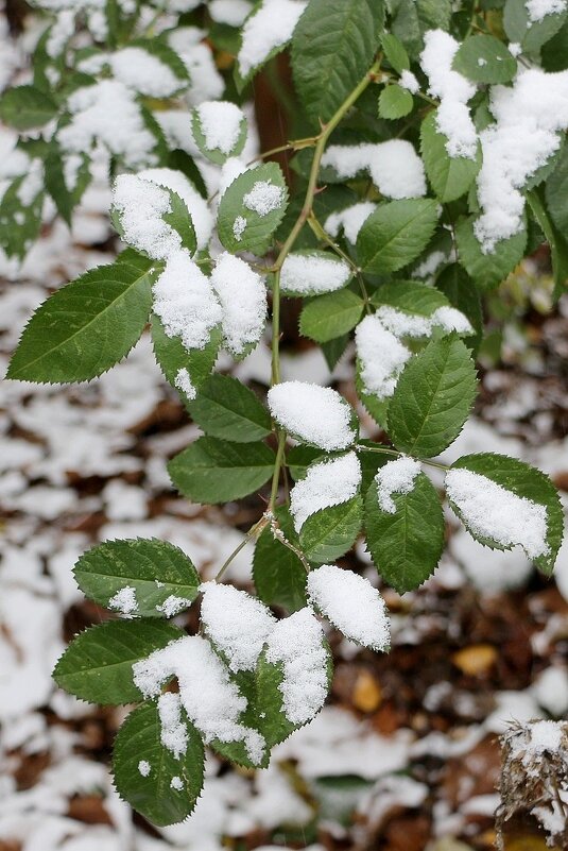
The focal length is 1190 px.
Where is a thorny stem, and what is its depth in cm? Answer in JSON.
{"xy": [293, 238], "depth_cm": 32.7}
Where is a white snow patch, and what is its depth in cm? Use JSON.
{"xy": [200, 691], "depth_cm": 27.6}
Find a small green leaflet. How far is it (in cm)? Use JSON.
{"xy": [86, 324], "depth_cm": 28.4}
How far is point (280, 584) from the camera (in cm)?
31.0
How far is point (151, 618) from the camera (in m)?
0.291
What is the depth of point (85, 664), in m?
0.286
